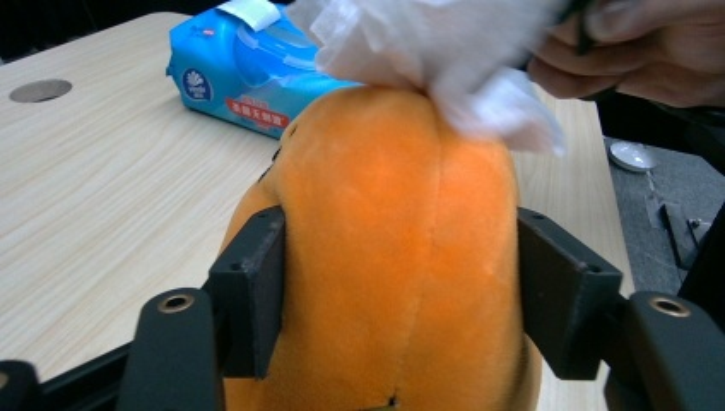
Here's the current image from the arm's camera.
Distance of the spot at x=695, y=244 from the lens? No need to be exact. Maybe 1164 mm.
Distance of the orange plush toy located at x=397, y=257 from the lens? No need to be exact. Maybe 77 mm.
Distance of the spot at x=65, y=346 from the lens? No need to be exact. Maybe 178 mm.
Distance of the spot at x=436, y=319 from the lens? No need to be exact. Maybe 76 mm.
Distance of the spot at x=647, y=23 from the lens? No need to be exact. Maybe 129 mm.
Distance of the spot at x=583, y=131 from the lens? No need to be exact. Maybe 354 mm.
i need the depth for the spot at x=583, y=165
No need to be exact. Maybe 313 mm.
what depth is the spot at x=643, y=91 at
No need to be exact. Roughly 197 mm.
